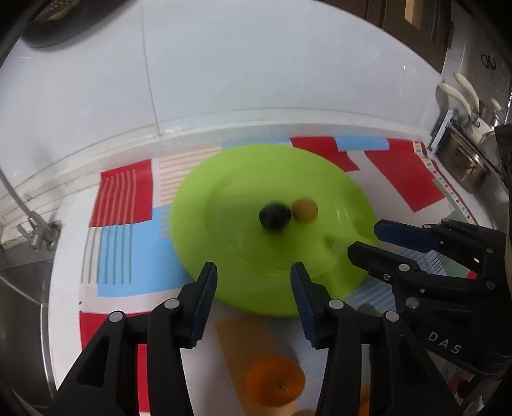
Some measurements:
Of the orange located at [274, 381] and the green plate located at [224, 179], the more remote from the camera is the green plate.
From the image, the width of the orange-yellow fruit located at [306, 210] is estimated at 2.8cm.
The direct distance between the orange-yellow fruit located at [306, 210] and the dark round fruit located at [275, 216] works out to 3.4cm.
